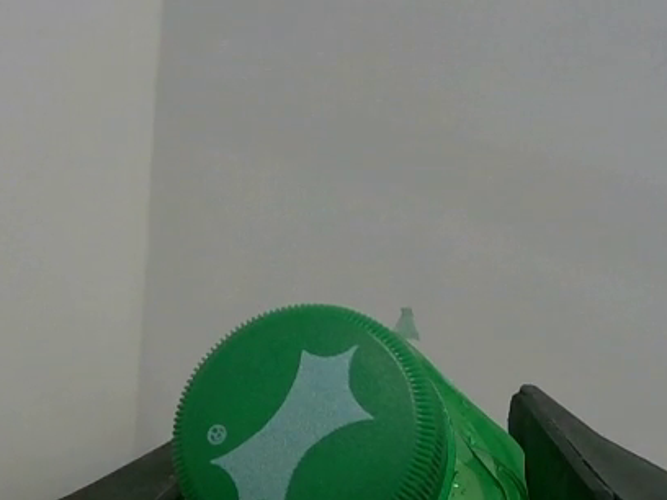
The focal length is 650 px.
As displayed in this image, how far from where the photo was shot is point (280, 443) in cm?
7.9

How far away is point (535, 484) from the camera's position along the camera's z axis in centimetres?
11.4

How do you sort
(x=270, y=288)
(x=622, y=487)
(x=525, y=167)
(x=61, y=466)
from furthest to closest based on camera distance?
(x=61, y=466) > (x=270, y=288) > (x=525, y=167) > (x=622, y=487)

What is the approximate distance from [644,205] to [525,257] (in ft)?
0.31

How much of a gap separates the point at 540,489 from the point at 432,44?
47.2 centimetres

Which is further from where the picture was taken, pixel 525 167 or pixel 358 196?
pixel 358 196

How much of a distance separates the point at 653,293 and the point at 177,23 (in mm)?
663

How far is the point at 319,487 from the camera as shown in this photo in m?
0.08

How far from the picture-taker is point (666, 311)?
38.7 centimetres

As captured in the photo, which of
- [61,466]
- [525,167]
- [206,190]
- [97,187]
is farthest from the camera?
[61,466]

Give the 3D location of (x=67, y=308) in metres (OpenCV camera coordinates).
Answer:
(-0.343, 0.077, 0.868)

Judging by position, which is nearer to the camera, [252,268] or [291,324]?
[291,324]

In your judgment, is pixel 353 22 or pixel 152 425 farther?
pixel 152 425

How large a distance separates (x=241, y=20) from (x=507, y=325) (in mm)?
459

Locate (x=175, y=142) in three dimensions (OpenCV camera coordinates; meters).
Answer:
(-0.195, -0.132, 0.842)

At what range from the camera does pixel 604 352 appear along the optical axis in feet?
1.37

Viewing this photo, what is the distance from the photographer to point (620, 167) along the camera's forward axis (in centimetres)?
41.2

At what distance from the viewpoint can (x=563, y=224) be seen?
1.453 feet

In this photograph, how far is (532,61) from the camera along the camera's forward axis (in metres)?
0.46

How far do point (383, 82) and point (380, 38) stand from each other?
0.04 m

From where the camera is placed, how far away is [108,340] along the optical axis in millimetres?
914

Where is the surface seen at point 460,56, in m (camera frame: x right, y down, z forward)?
(0.100, -0.151, 0.511)

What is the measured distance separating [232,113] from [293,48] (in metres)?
0.12
